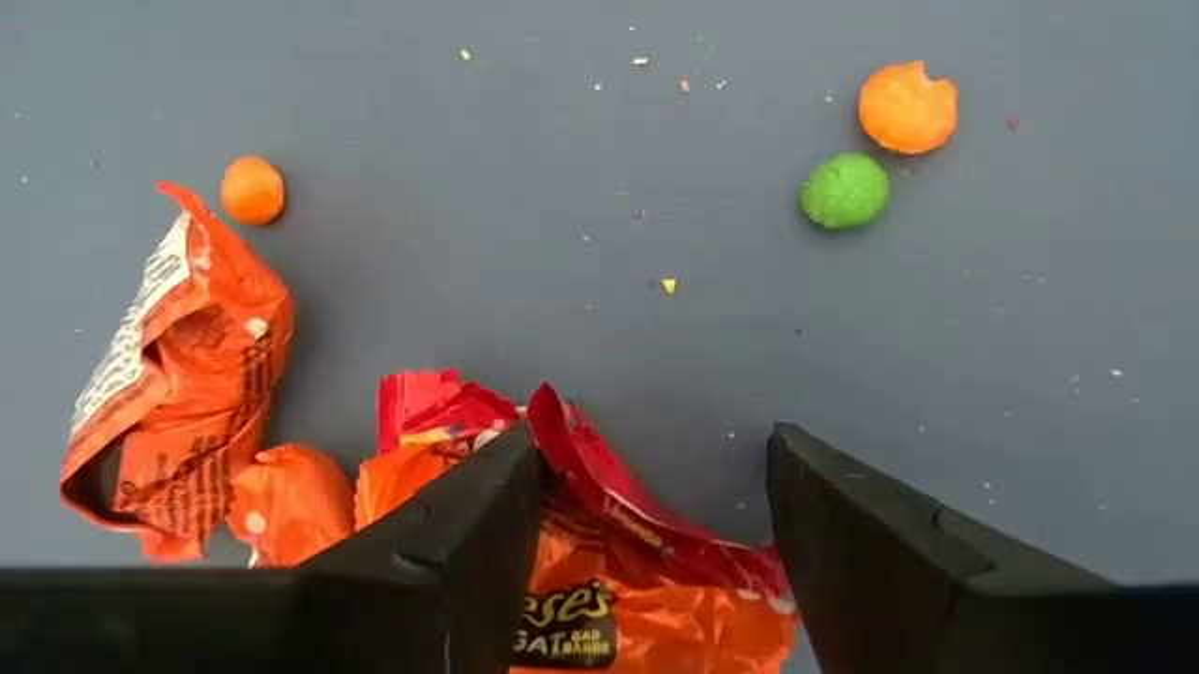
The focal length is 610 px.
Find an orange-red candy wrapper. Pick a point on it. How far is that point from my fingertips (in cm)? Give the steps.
Where the fingertips would meet: at (661, 443), depth ≈ 10.9 cm
Orange-red candy wrapper: at (173, 403), depth ≈ 11.2 cm
Forward = object depth - fingertip depth = 11.2 - 10.9 = 0.3 cm
Right of the fingertips ≈ -9.1 cm
Down from the fingertips ≈ -0.7 cm
Distance = √(forward² + right² + down²) = √(0.3² + (-9.1)² + (-0.7)²) = 9.1 cm
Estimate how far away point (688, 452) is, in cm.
11.4
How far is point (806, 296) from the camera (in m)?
0.110
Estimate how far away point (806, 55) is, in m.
0.110
